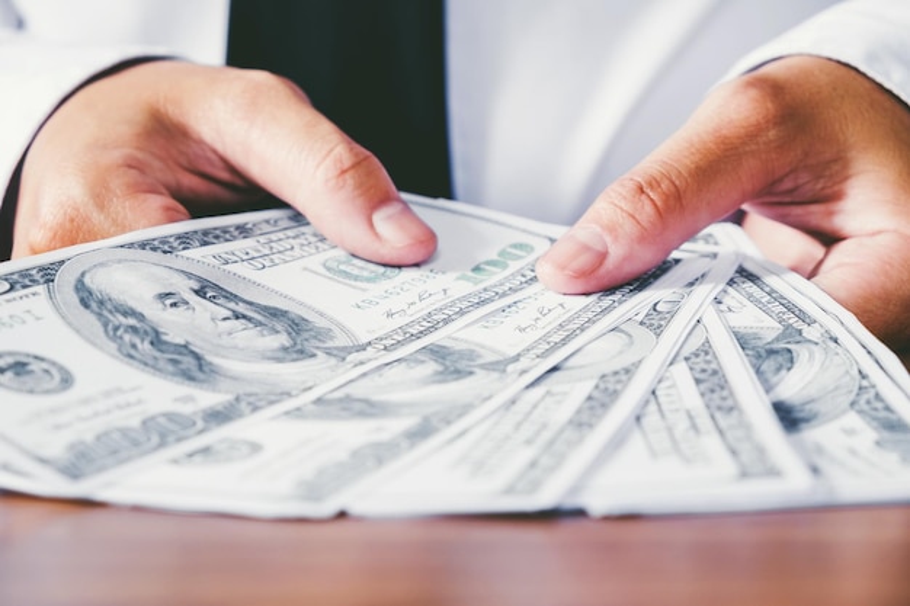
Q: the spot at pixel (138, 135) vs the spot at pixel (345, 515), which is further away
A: The spot at pixel (138, 135)
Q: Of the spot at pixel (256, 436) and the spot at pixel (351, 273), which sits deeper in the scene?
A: The spot at pixel (351, 273)
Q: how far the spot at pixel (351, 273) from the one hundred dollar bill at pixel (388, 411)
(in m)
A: 0.082 m
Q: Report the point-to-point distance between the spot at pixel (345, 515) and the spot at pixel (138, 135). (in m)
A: 0.171 m
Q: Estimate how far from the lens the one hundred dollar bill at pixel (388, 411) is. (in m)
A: 0.294 m
